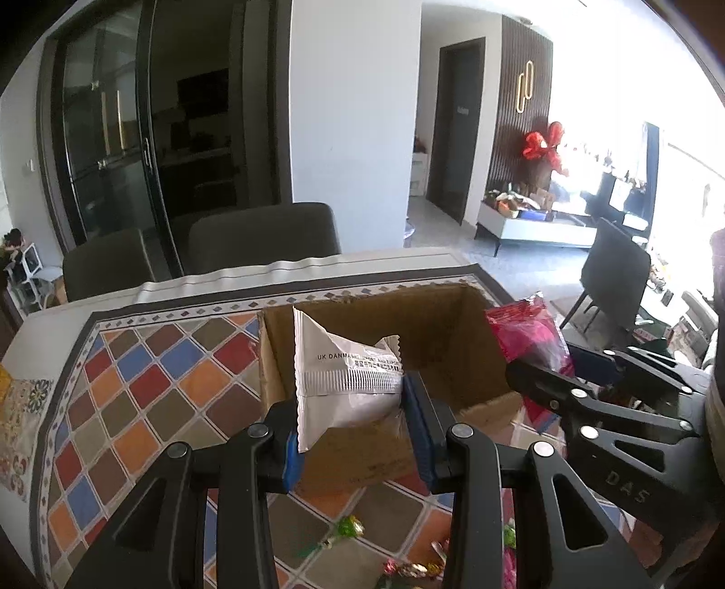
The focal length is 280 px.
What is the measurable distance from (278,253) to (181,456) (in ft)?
1.998

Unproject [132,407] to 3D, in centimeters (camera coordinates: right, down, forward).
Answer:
(-34.5, 15.0, 29.8)

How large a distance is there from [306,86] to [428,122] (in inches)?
102.80

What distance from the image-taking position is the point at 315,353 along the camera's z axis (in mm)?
100

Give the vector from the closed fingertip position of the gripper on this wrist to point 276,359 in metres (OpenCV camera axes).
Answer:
(-0.090, 0.021, 0.160)

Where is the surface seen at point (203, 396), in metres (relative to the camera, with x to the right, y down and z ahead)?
(-0.220, 0.124, 0.335)

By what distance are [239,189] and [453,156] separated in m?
2.562

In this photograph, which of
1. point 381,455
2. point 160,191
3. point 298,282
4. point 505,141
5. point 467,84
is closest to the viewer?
point 381,455

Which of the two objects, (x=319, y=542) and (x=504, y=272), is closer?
(x=319, y=542)

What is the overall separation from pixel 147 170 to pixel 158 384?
1289mm

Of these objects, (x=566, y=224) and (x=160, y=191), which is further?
(x=566, y=224)

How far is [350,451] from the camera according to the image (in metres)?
0.159

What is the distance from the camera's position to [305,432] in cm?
8.7

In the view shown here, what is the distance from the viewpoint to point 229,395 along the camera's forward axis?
34.2cm

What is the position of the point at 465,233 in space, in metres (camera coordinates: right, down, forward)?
(1.062, -0.748, 2.583)

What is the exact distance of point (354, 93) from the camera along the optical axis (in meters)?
0.972

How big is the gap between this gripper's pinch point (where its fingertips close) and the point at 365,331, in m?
0.169

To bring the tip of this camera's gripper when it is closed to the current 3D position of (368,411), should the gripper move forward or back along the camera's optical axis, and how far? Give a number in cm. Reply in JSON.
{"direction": "back", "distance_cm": 2.7}

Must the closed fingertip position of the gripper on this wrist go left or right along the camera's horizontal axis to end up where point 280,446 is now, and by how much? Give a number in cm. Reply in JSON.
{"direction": "left", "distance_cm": 2.4}

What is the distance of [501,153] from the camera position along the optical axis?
6.486 ft

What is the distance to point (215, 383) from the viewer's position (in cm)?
35.6

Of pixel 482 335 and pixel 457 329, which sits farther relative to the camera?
pixel 457 329

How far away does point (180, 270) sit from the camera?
141.1cm

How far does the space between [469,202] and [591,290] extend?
1732 millimetres

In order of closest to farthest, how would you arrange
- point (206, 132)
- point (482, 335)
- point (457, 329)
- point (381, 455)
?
point (381, 455)
point (482, 335)
point (457, 329)
point (206, 132)

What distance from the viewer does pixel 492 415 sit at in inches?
7.58

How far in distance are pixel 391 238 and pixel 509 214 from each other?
3.874ft
